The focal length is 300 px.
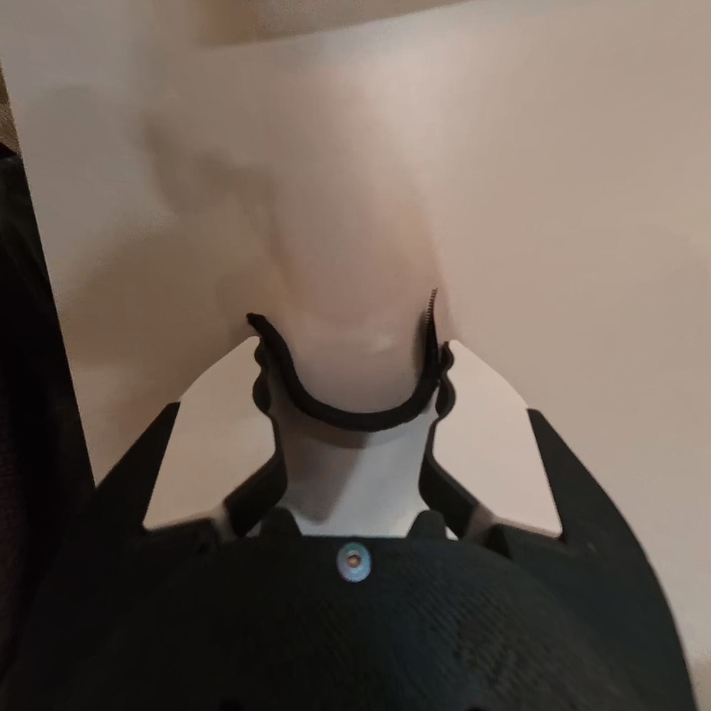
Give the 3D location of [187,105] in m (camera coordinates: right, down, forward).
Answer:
(-0.075, -0.112, 0.134)

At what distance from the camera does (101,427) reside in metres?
0.149

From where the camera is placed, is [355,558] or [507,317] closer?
[355,558]

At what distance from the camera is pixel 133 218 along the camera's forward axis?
0.139m

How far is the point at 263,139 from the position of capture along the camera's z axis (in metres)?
0.136

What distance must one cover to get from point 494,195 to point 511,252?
0.028 m

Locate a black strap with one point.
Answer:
(354,417)

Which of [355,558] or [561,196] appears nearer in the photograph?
[355,558]

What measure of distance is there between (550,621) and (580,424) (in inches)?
5.34

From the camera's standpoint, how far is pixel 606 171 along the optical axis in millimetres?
138

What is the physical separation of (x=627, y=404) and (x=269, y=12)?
0.247m

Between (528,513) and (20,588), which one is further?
(20,588)

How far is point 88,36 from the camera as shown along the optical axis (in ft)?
0.428

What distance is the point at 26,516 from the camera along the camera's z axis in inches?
6.99

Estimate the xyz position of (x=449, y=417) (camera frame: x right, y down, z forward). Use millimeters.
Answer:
(27, 18, 85)

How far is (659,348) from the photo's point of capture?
14.7cm

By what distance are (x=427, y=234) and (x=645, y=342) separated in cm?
12.0

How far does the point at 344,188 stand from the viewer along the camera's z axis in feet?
0.455
